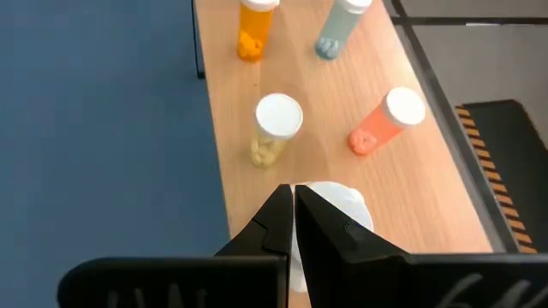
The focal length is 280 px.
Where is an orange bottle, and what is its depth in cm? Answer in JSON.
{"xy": [400, 111], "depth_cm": 16.8}
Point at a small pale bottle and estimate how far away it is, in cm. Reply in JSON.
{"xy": [278, 111], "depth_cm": 15.2}
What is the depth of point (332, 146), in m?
0.221
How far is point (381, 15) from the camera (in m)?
0.290
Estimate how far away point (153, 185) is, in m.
0.329
